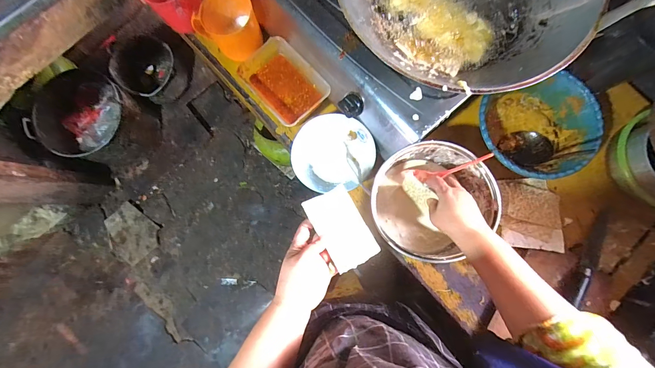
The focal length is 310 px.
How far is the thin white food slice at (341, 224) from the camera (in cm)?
45.3
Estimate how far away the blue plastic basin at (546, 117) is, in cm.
59.7
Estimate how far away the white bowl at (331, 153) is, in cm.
61.9
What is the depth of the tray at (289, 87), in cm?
63.4
